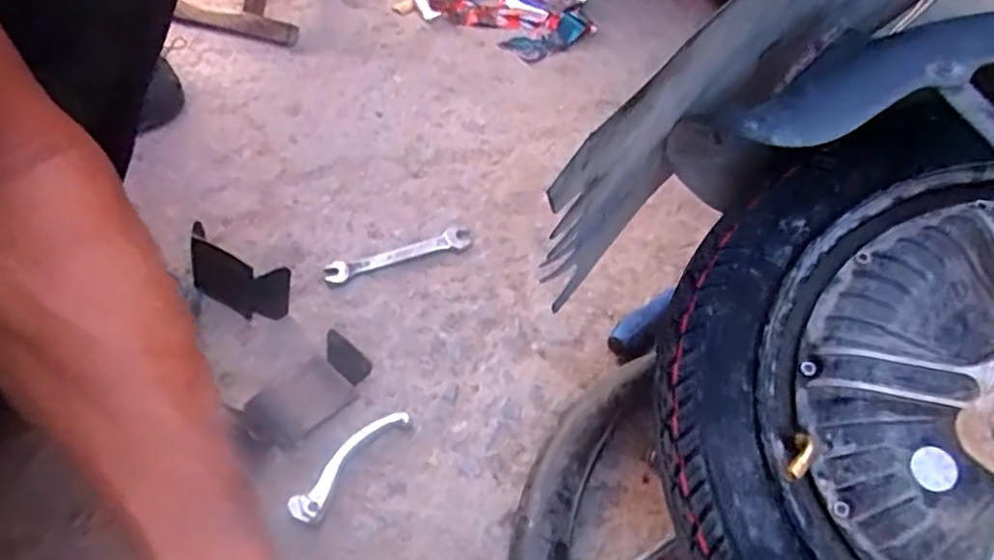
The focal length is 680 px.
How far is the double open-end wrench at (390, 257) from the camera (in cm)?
68.8
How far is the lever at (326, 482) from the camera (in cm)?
52.5
